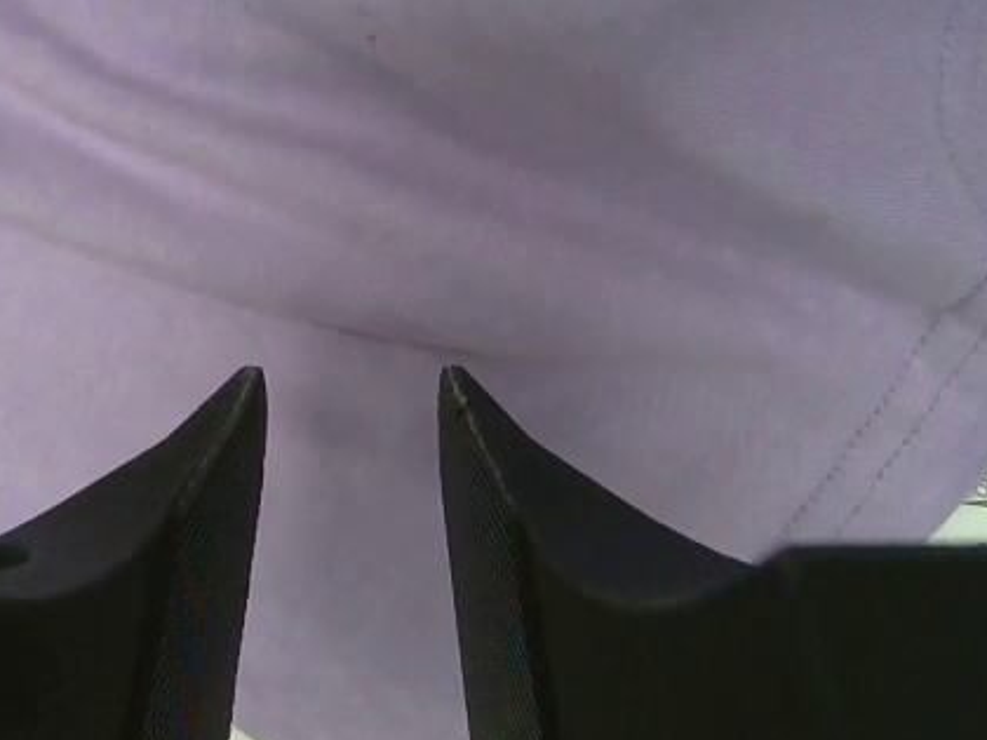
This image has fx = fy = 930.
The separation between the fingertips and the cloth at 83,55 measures 9 centimeters.
